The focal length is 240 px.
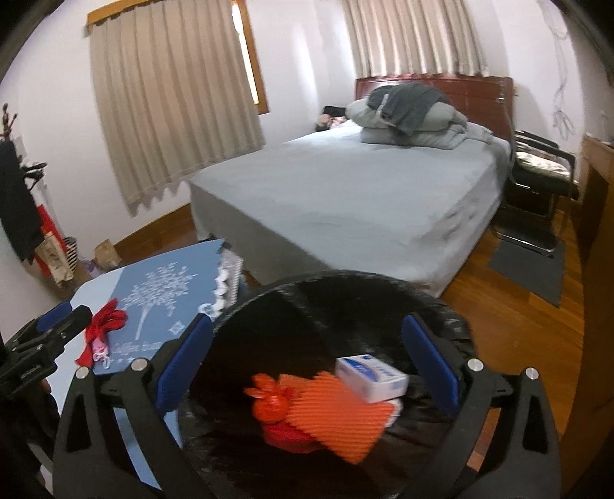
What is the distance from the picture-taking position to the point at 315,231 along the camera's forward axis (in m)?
0.594

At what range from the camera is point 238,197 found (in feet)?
3.112

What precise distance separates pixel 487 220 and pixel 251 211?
1.146 meters

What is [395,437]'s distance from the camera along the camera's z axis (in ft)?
0.663

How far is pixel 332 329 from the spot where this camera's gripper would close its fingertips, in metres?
0.235

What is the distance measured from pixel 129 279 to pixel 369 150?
126.7 cm

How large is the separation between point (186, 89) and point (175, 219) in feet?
4.193

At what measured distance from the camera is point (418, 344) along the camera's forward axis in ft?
0.292

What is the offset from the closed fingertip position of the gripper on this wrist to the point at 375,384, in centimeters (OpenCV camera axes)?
(7.8, 11.9, 11.1)

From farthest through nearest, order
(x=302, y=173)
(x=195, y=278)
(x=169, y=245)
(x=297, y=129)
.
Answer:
(x=297, y=129), (x=169, y=245), (x=302, y=173), (x=195, y=278)

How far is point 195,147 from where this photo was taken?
186.3 cm

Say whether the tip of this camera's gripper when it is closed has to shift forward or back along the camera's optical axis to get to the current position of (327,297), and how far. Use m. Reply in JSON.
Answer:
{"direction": "forward", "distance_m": 0.211}

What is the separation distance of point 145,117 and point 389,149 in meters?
2.001

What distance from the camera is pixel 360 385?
0.846 ft

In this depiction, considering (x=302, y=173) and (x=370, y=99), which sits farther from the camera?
(x=370, y=99)

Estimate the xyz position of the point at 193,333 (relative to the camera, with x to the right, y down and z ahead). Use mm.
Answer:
(-49, 35, 88)

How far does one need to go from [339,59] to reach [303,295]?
3070mm

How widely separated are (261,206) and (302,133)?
224.0 centimetres

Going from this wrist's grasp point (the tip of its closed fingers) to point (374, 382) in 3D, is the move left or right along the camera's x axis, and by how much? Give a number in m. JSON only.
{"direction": "right", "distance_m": 0.077}

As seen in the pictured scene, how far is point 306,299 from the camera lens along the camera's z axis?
0.340 meters

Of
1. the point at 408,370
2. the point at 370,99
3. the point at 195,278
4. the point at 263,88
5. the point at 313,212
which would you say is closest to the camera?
the point at 408,370

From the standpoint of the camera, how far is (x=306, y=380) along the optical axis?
32.9 centimetres

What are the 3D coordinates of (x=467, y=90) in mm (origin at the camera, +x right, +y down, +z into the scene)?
(1361, -1390, 1302)

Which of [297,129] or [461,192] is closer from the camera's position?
[461,192]

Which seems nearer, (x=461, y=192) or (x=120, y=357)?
(x=120, y=357)

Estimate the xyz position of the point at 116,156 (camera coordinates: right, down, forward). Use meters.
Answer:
(-1.686, -0.841, 1.421)

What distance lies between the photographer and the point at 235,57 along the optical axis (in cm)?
166.3
